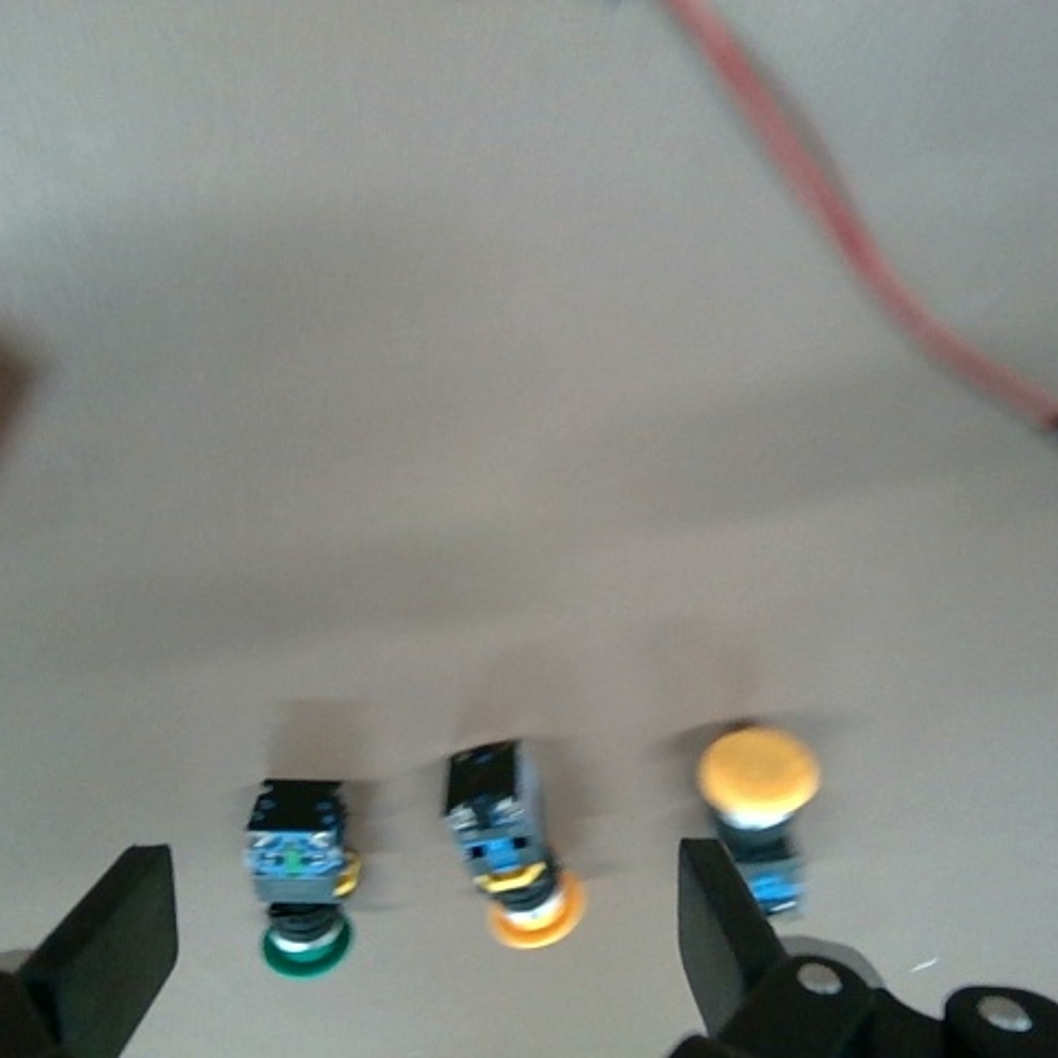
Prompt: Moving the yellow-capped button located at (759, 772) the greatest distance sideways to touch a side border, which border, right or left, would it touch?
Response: left

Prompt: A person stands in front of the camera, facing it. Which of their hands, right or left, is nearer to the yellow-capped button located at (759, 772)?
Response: left

